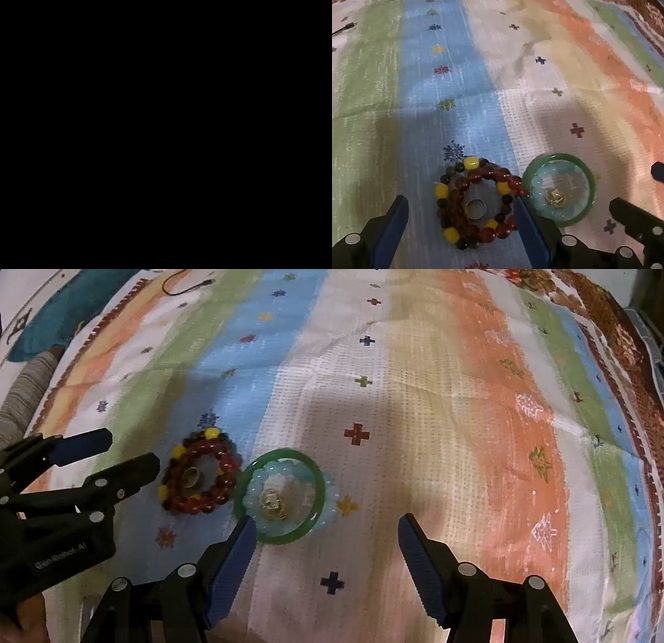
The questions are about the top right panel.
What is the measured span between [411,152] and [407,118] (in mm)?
42

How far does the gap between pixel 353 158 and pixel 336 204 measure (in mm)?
52

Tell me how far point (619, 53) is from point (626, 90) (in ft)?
0.452

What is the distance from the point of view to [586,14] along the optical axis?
18.05 inches

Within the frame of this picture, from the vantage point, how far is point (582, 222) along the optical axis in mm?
184

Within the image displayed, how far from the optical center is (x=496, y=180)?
191 millimetres

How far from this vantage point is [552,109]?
0.812 feet

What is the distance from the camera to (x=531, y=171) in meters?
0.204

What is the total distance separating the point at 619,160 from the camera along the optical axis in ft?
0.750

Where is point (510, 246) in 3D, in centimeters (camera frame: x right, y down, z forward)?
(1.4, 9.7, 16.5)

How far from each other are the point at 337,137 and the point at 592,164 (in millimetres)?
289

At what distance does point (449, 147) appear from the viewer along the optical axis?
0.205 m

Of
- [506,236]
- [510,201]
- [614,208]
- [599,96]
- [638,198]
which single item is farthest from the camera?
[599,96]

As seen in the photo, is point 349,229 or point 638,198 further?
point 638,198

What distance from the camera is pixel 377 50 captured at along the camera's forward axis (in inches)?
10.46

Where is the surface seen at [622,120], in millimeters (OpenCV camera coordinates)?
(181, -23, 264)

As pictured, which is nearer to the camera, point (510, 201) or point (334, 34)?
point (510, 201)

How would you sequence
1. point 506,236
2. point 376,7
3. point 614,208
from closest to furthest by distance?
point 614,208 → point 506,236 → point 376,7

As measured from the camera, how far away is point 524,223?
0.310 feet

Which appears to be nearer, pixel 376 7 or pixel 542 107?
pixel 542 107

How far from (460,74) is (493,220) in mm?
179

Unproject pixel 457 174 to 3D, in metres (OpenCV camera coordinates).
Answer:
(-0.038, 0.038, 0.193)

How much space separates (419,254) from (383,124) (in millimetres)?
140
